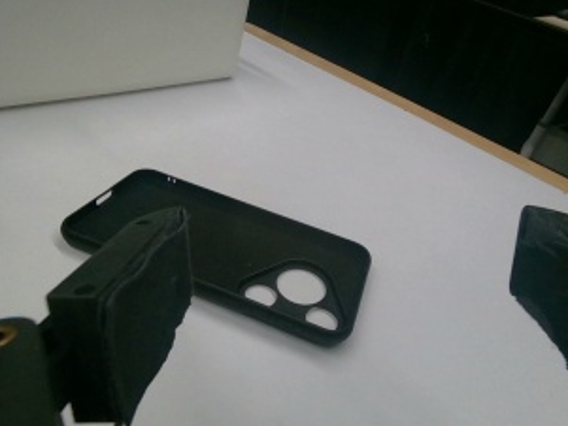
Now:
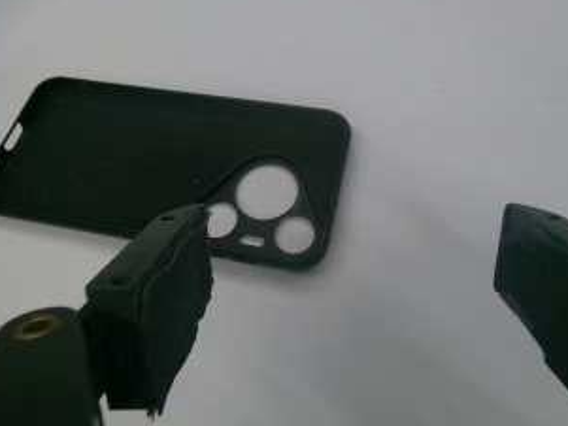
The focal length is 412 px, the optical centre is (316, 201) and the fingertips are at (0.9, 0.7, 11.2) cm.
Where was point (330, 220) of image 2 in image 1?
[353, 317]
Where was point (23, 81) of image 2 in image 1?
[127, 165]
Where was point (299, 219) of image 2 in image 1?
[325, 312]
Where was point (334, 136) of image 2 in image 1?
[359, 262]
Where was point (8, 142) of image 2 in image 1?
[99, 199]
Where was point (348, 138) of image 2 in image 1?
[369, 266]
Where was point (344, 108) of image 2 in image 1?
[366, 247]
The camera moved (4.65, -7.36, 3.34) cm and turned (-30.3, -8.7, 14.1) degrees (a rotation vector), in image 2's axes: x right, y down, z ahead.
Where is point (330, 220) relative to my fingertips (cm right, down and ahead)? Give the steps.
In image 1: (353, 317)
Lens distortion: small
Corrected for the turn = (353, 317) rotated by (30.3, 8.7, -14.1) degrees = (419, 74)
Disparity in y = 74 - 220 = -146 px
Pixels from centre = 74 - 201 = -127 px
Depth = (focal length × move down - pixels from centre × move ahead) / disparity = (412 × (-7.36) - (-127) × 3.34) / (-146) = (-3032.32 - (-424.18)) / (-146) = -2608.14 / (-146) = 17.9 cm
Right of the camera = (x - centre x) × depth / focal length = (330 - 316) × 17.9 / 412 = 0.6 cm
Down from the camera = (y - centre y) × depth / focal length = (220 - 201) × 17.9 / 412 = 0.8 cm
Offset = (right, down, depth) - fingertips = (0.6, 0.8, 17.9) - (0.9, 0.7, 11.2) = (-0.3, 0.1, 6.7) cm
Would the fingertips close on that exact spot? no
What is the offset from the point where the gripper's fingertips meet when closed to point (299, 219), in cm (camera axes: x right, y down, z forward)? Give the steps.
In image 1: (325, 312)
Lens distortion: small
Corrected for the turn = (325, 312) rotated by (30.3, 8.7, -14.1) degrees = (389, 77)
Disparity in y = 77 - 219 = -142 px
Pixels from centre = 77 - 201 = -124 px
Depth = (focal length × move down - pixels from centre × move ahead) / disparity = (412 × (-7.36) - (-124) × 3.34) / (-142) = (-3032.32 - (-414.16)) / (-142) = -2618.16 / (-142) = 18.4 cm
Right of the camera = (x - centre x) × depth / focal length = (299 - 316) × 18.4 / 412 = -0.8 cm
Down from the camera = (y - centre y) × depth / focal length = (219 - 201) × 18.4 / 412 = 0.8 cm
Offset = (right, down, depth) - fingertips = (-0.8, 0.8, 18.4) - (0.9, 0.7, 11.2) = (-1.7, 0.1, 7.2) cm
Would the fingertips close on that exact spot? no
